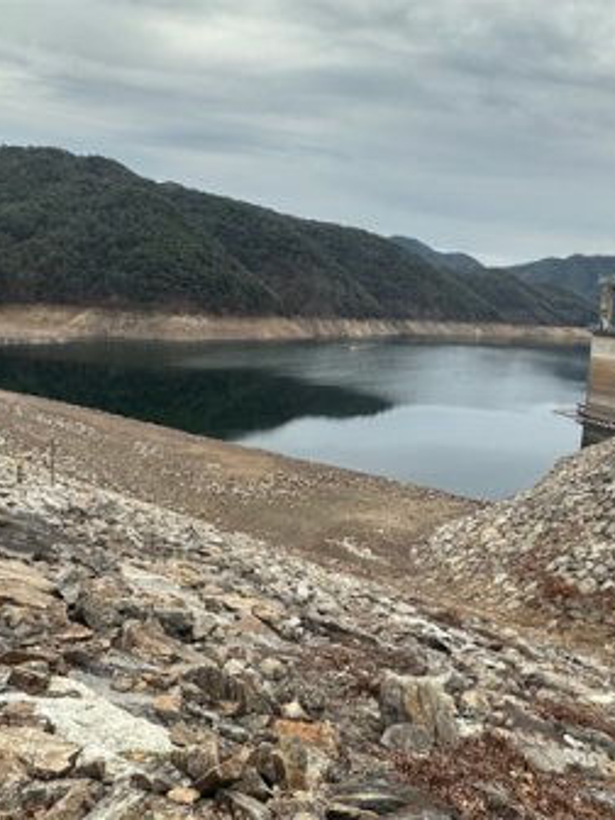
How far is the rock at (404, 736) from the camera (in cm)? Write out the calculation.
Endpoints: (381, 733), (434, 743)
True size: about 36.6 cm
Size in pixels = sqrt((434 - 381)^2 + (743 - 733)^2) = 54 px
Focal length: about 750 px
Distance = focal length * true size / size in pixels = 750 * 36.6 / 54 = 508.3 cm
